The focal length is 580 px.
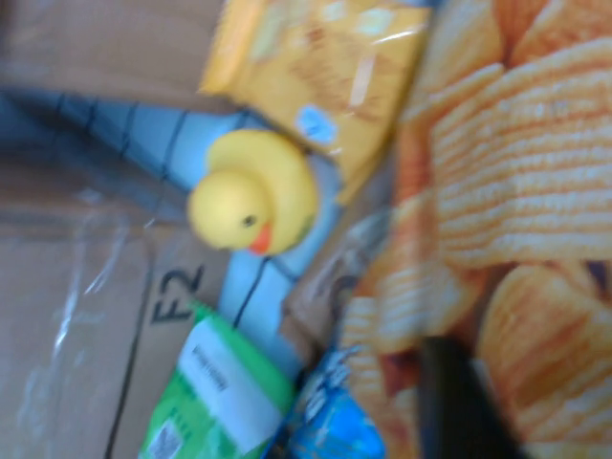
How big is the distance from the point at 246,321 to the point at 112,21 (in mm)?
136

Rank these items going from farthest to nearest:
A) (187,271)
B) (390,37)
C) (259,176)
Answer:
(187,271), (259,176), (390,37)

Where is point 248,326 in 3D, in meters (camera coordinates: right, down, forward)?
(-0.025, 0.041, 0.262)

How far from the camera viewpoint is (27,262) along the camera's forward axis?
18.7 centimetres

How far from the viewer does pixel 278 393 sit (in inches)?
9.23

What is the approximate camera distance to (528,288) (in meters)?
0.091

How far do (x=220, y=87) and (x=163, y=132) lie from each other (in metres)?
0.080

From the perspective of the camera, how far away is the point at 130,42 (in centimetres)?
19.7

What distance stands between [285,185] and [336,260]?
33 mm

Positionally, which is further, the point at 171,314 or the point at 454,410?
the point at 171,314

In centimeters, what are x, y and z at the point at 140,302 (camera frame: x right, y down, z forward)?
(-6.3, 2.6, 22.6)

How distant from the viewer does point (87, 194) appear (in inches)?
8.43

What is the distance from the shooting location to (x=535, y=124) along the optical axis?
9.8cm

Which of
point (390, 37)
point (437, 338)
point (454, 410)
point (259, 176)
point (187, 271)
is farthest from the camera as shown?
point (187, 271)

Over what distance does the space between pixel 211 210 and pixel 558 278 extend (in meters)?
0.142

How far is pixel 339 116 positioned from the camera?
0.617ft

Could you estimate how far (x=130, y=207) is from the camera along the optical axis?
214 mm

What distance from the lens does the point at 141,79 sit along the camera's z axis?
206 mm

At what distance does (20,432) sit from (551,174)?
0.661 feet

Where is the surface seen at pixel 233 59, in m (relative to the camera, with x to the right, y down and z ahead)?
(-0.026, -0.068, 0.220)

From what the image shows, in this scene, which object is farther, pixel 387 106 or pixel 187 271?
pixel 187 271

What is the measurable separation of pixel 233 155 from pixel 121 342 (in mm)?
86

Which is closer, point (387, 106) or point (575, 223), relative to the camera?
point (575, 223)
